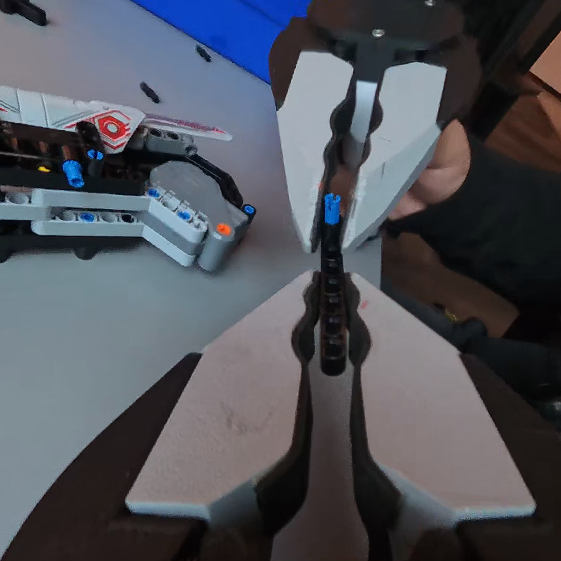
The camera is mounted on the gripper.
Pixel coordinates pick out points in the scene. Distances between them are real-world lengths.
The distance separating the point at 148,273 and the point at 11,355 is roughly seven centimetres.
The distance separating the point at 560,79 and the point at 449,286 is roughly four hundred seventy-three centimetres.
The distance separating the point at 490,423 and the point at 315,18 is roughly nineteen centimetres.
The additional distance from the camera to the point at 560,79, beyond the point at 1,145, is four hundred forty-five centimetres.
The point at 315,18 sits twenty centimetres from the camera.
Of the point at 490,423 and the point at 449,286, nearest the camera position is the point at 490,423.
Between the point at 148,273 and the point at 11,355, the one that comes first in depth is the point at 11,355.
